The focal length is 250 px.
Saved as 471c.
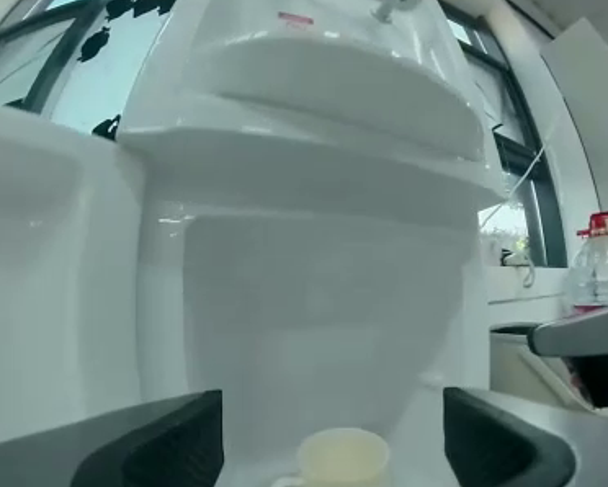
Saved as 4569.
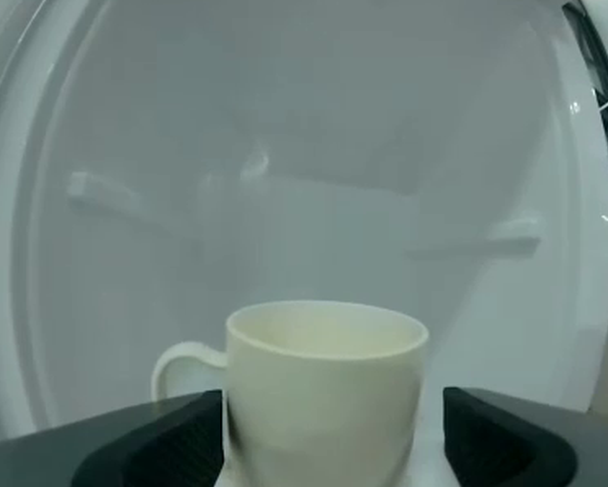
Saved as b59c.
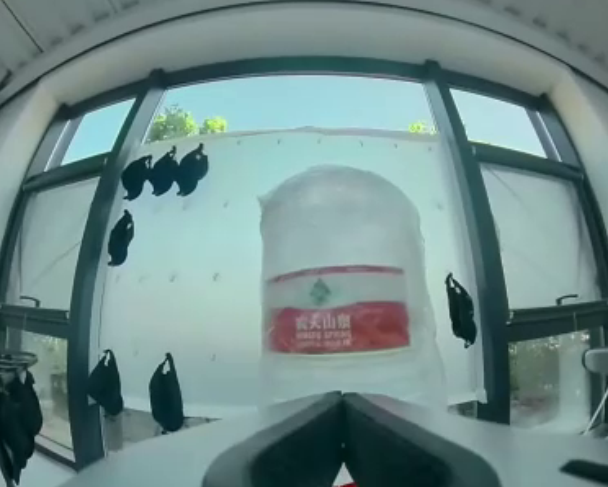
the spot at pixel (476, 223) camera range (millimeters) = 865
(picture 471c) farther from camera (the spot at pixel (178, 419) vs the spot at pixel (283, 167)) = spot at pixel (283, 167)
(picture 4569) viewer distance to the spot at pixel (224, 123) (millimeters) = 229
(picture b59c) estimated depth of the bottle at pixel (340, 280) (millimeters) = 280
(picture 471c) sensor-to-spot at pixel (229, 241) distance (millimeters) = 161
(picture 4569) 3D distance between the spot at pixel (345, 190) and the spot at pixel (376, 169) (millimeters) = 34
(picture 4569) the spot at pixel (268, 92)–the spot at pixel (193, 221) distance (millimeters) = 140
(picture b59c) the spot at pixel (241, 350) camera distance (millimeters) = 864
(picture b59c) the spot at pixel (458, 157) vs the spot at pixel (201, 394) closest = spot at pixel (201, 394)
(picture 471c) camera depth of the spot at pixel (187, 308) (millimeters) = 145
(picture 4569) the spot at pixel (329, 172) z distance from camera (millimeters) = 223
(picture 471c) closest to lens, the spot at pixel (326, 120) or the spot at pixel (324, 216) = spot at pixel (326, 120)
